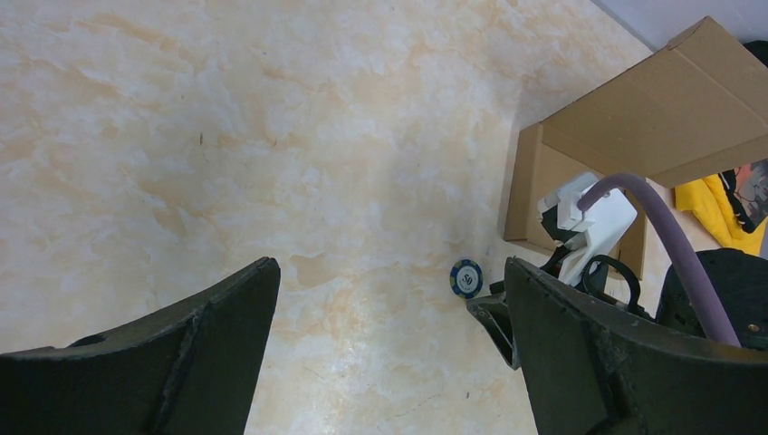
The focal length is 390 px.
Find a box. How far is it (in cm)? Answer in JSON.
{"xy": [667, 126], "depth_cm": 40.8}
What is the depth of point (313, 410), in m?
0.318
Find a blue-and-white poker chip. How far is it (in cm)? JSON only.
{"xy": [465, 272], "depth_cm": 39.6}
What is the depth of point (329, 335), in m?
0.329
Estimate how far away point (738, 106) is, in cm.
37.1
